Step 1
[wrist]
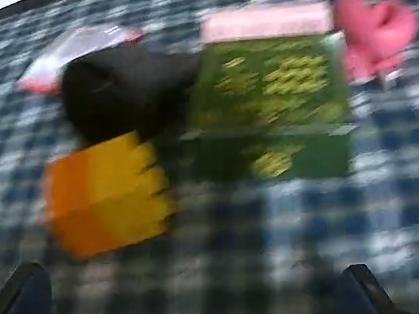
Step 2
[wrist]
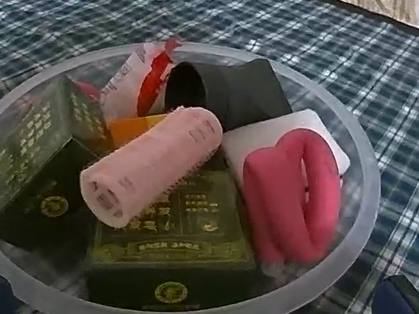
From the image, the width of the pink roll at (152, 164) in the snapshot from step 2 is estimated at 2.6 cm.
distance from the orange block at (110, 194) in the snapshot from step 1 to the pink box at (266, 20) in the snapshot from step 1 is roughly 13.3 cm
